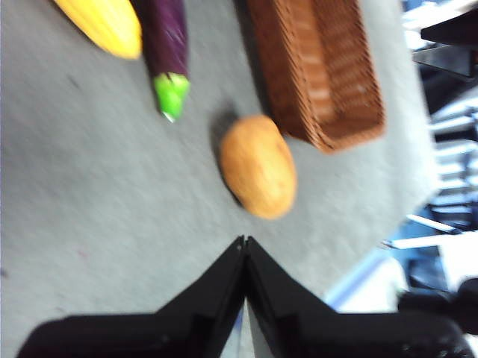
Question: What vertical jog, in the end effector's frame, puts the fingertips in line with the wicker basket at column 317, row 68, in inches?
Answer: Move the gripper 2.0 inches up.

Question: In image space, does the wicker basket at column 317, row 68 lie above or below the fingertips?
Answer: The wicker basket at column 317, row 68 appears above the fingertips in the image.

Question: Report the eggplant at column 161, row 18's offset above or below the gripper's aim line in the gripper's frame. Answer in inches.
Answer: The gripper should go 3.7 inches up.

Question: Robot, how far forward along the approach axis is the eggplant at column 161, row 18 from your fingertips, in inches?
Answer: Approx. 6.2 inches.

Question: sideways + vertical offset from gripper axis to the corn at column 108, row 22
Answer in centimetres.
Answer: It's 8.6 centimetres to the left and 9.0 centimetres up in the gripper's frame.

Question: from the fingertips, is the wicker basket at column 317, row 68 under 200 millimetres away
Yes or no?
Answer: no

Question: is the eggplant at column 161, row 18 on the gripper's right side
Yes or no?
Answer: no

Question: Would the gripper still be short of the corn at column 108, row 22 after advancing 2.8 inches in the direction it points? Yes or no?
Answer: yes

